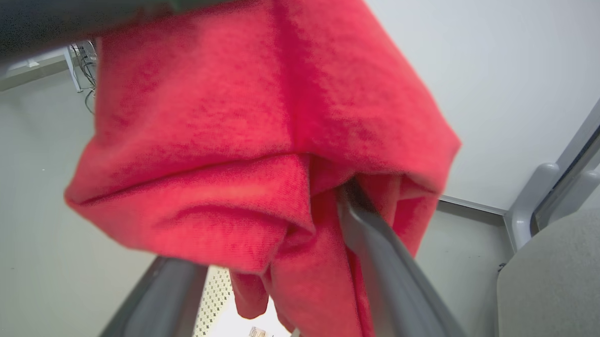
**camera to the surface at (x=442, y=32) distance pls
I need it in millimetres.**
The depth is 479 mm.

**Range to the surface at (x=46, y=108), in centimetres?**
Maybe 136 cm.

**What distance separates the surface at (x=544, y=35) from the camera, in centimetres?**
42 cm, roughly.

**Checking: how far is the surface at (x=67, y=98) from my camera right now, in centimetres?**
Around 147 cm.

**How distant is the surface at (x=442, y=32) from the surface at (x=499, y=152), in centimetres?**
About 31 cm, straight-line.

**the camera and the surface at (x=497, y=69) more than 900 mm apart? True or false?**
false

